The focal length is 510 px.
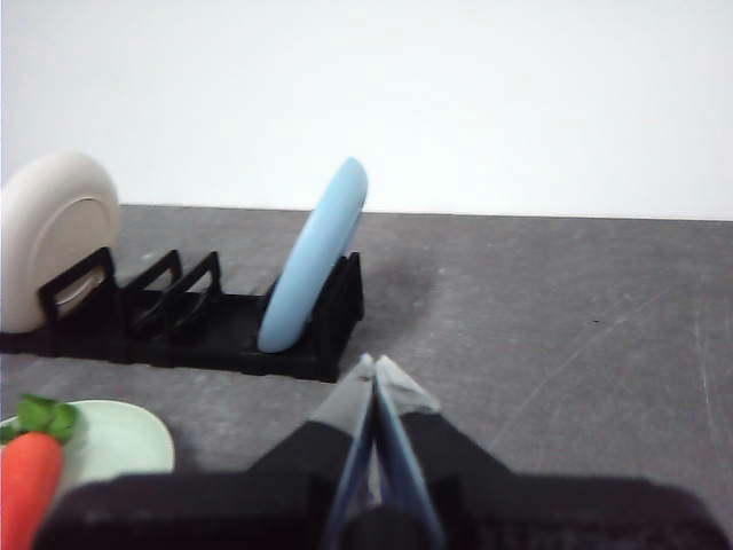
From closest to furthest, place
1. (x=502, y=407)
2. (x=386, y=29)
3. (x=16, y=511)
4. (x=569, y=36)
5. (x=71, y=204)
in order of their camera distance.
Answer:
(x=16, y=511)
(x=502, y=407)
(x=71, y=204)
(x=569, y=36)
(x=386, y=29)

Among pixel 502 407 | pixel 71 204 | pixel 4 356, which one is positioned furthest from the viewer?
pixel 4 356

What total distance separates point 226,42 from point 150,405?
21.97 inches

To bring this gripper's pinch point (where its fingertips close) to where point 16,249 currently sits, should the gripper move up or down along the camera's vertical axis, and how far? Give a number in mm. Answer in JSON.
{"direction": "up", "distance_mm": 47}

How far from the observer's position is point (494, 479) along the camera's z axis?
0.192ft

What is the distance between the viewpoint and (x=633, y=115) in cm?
69.7

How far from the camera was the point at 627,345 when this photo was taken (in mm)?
491

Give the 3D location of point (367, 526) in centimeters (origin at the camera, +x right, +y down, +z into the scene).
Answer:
(-0.1, 3.9, 8.1)

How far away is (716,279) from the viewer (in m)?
0.584

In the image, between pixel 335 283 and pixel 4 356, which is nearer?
pixel 335 283

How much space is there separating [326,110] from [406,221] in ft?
0.680

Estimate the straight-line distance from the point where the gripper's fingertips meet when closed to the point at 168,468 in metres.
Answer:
0.302

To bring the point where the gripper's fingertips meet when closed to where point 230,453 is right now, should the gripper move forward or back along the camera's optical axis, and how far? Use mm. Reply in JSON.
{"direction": "forward", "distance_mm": 273}

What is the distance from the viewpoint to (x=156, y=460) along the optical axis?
0.388 m

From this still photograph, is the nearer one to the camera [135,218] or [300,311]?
[300,311]

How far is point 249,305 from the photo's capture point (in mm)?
580

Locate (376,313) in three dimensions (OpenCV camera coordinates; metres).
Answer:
(0.001, 0.044, 0.570)

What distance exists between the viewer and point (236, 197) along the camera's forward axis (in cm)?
88.7

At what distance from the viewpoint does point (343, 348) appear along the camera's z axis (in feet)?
1.671

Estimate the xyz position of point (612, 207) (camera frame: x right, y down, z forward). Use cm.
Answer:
(34.4, -9.5, 75.6)

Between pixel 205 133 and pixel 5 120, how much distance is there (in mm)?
389

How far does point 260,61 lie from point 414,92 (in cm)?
23.6

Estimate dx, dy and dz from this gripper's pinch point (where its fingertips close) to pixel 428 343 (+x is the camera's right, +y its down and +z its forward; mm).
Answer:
(53, 44, 382)

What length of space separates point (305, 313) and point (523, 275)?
1.002 feet

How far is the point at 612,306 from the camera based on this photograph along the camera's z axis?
1.806 feet

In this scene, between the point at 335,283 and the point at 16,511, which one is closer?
the point at 16,511

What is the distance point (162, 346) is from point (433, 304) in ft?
0.932
